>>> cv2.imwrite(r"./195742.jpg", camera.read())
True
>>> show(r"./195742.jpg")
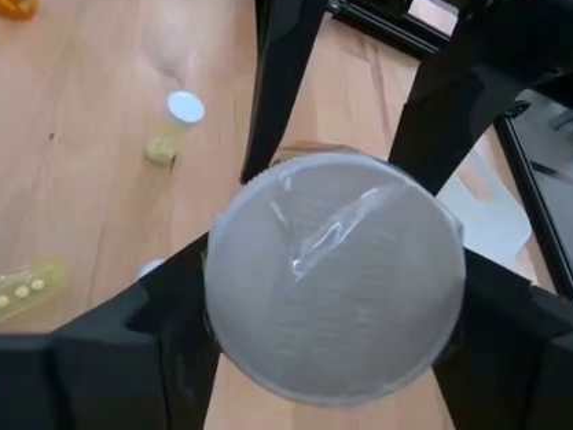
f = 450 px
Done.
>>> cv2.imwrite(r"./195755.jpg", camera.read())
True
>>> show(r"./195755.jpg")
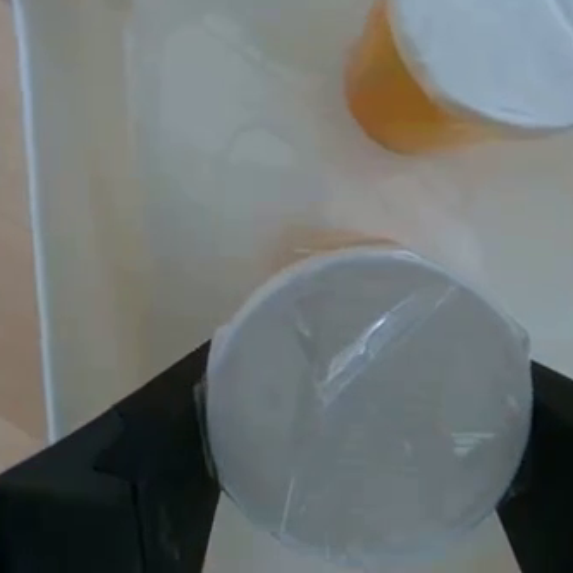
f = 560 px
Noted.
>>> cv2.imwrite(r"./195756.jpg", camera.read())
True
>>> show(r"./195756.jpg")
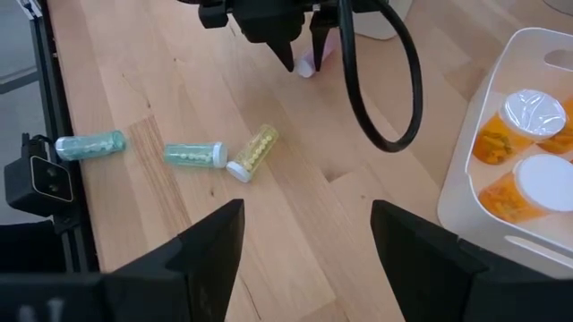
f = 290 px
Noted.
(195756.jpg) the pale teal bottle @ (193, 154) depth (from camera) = 29.9 cm
